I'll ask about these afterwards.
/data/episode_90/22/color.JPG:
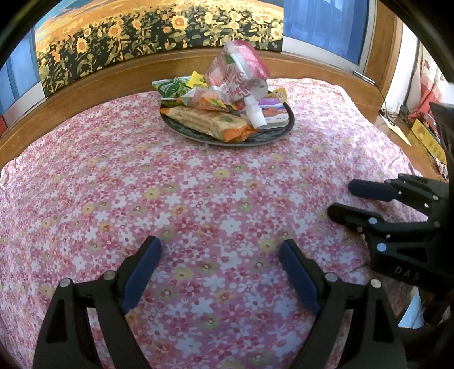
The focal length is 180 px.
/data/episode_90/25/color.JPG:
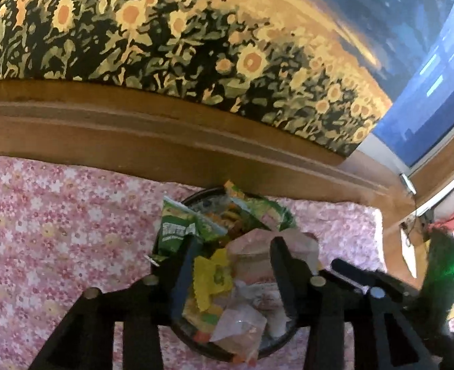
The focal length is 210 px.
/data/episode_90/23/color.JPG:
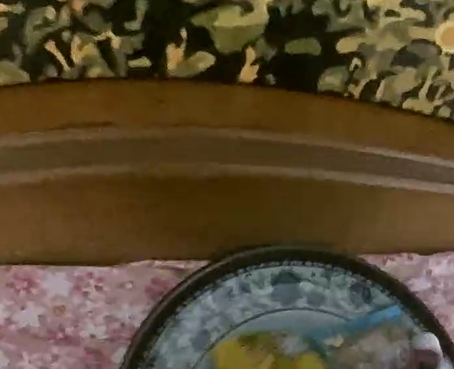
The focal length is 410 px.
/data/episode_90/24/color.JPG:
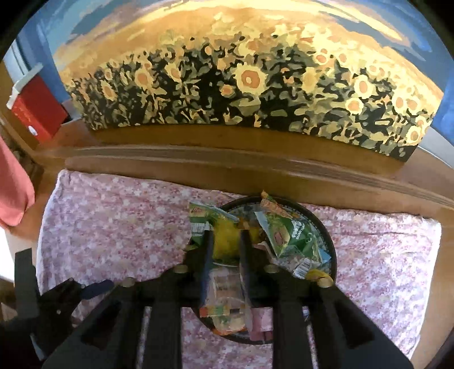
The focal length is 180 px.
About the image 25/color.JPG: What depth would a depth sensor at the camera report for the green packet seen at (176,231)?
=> around 0.147 m
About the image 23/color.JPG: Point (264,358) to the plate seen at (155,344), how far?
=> around 0.049 m
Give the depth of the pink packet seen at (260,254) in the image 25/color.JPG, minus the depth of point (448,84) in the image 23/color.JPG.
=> -0.048 m
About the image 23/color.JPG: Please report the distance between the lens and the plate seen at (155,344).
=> around 0.147 m
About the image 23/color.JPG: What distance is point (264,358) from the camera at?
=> around 0.162 m
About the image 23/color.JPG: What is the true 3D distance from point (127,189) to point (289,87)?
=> around 0.085 m
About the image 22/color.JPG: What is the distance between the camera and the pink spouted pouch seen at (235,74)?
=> around 0.142 m
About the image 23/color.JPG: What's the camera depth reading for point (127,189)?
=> around 0.146 m
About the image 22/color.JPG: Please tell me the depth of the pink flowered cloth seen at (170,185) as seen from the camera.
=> around 0.139 m
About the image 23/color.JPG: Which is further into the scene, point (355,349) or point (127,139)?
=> point (355,349)
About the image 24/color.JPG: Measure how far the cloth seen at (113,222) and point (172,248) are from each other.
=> around 0.110 m
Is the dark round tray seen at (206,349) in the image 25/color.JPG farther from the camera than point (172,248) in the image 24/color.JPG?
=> no
